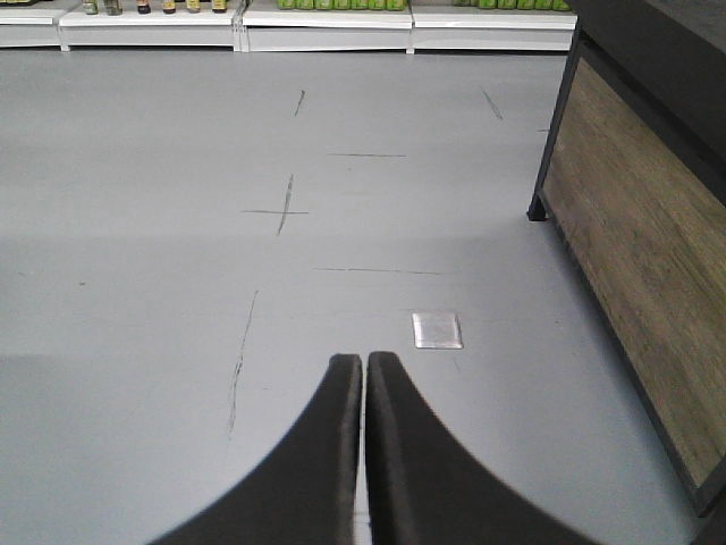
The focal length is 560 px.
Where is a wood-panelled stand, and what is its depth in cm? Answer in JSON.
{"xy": [636, 240], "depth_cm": 116.4}
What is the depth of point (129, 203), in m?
1.862
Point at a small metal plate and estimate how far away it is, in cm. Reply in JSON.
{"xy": [437, 330], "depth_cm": 141.3}
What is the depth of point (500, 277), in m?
1.580
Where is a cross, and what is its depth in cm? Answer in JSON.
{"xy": [284, 211], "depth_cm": 183.7}
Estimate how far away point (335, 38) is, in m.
3.078
